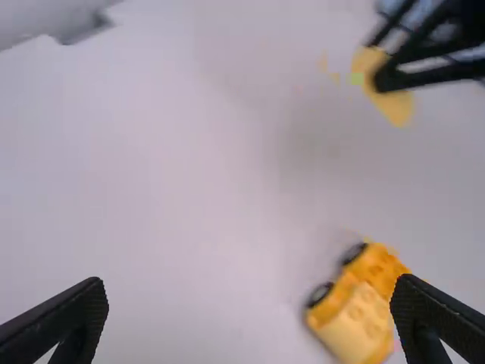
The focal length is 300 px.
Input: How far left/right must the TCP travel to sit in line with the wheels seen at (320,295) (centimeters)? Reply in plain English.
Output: For the fingers to line up with the wheels seen at (320,295), the hand should shift 5.6 centimeters to the right.
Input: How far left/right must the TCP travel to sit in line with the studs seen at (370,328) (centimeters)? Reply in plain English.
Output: For the fingers to line up with the studs seen at (370,328), the hand should shift 8.4 centimeters to the right.
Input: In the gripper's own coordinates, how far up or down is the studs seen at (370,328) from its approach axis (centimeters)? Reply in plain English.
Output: The up/down move of the end effector in its own frame that lines it up with the studs seen at (370,328) is 10.6 centimeters down.
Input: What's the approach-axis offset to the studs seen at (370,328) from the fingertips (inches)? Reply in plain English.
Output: The gripper's remaining advance to be level with the studs seen at (370,328) is 2.7 inches.
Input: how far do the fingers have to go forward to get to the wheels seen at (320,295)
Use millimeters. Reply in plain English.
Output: Projected onto the approach axis, the distance from the fingertips to the wheels seen at (320,295) comes to 99 millimeters.
